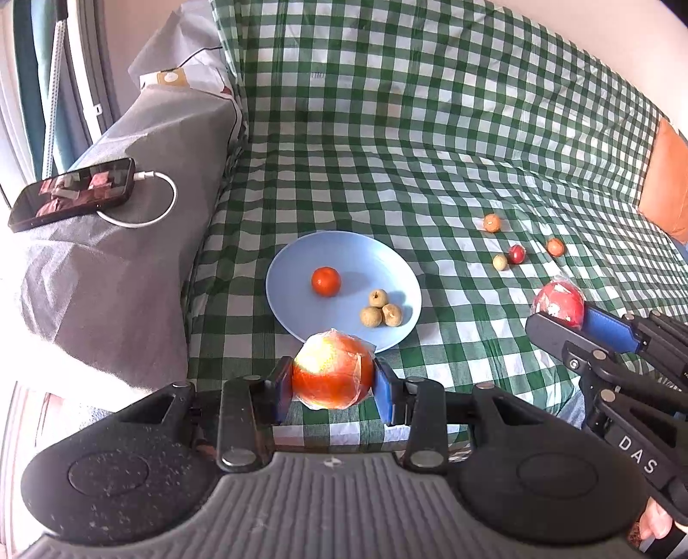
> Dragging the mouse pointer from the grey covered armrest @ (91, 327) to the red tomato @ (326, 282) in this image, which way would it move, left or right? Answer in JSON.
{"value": "right"}
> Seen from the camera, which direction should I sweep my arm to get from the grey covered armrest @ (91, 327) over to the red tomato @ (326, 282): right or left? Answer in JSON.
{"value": "right"}
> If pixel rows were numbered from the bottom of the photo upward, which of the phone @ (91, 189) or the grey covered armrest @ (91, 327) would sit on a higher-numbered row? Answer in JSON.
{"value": "the phone"}
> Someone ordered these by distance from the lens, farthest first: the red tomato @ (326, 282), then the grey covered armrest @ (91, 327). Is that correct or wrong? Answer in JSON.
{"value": "correct"}
